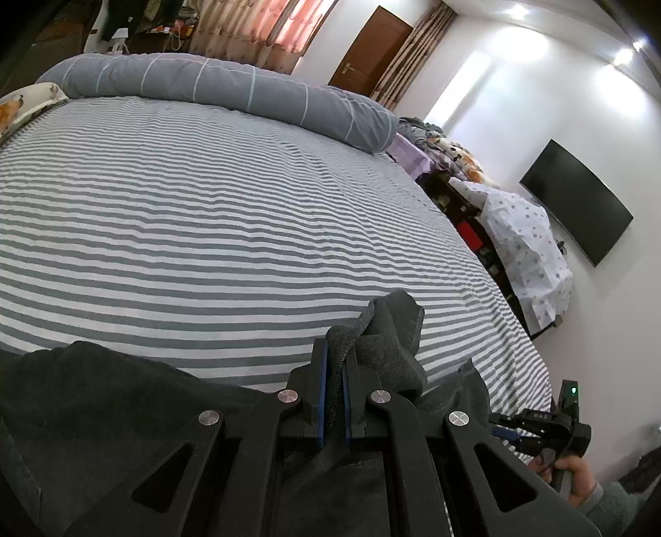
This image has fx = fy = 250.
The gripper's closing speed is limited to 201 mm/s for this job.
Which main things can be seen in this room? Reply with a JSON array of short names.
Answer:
["bed", "striped sheet", "grey bolster", "dark grey cloth", "television", "door", "curtains", "white patterned cloth", "hand holding a black gripper"]
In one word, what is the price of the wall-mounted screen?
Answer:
Unknown; the photo can't show its price.
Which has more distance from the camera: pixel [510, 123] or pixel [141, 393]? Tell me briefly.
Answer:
Pixel [510, 123] sits farther back.
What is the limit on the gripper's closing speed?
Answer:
The gripper's closing speed is limited to 201 mm/s.
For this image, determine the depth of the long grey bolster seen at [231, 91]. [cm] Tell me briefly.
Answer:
62.1 cm or so.
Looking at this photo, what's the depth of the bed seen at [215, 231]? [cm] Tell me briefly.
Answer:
Close to 29.8 cm.
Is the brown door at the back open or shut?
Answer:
It looks shut.
